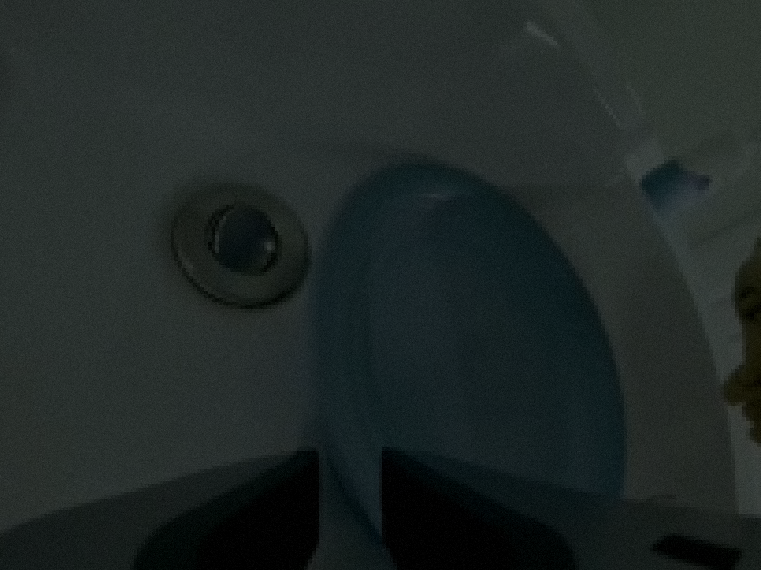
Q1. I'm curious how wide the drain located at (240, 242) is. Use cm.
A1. ~6 centimeters

